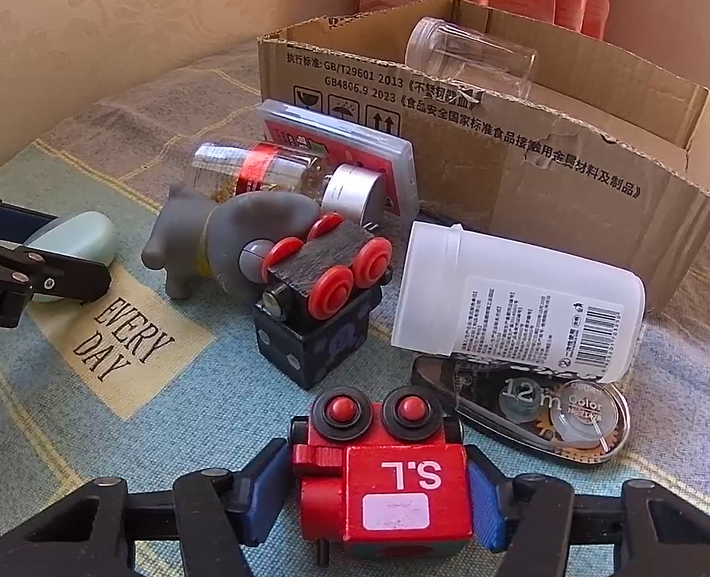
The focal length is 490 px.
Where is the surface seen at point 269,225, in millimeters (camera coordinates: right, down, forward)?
(-31, -23, 178)

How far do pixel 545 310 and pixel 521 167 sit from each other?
88 mm

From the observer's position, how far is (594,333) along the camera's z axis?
144 mm

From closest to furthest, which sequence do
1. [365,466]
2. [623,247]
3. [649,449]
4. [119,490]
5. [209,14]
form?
[119,490] < [365,466] < [649,449] < [623,247] < [209,14]

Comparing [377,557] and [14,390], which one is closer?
[377,557]

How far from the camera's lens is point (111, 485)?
8.1 centimetres

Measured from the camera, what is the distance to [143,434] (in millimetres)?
164

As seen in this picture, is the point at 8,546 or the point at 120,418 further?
the point at 120,418

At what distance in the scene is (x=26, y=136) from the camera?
13.29 inches

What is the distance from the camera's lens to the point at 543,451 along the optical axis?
0.16 m

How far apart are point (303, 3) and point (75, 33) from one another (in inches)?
11.69

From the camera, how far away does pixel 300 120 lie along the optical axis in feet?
0.76

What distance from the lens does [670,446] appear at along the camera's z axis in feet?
0.54

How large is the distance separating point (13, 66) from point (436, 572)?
434mm

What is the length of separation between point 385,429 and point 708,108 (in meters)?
0.36

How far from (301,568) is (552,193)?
7.13 inches

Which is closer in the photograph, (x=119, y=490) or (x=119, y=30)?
(x=119, y=490)

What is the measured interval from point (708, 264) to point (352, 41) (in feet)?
0.91

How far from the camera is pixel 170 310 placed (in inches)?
8.20

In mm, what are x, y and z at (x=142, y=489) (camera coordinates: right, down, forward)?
(-74, 67, 148)

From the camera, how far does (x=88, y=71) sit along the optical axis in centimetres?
36.1

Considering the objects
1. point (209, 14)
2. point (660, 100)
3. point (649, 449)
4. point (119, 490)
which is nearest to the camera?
point (119, 490)

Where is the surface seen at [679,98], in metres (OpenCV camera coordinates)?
(0.266, -0.167, 0.326)
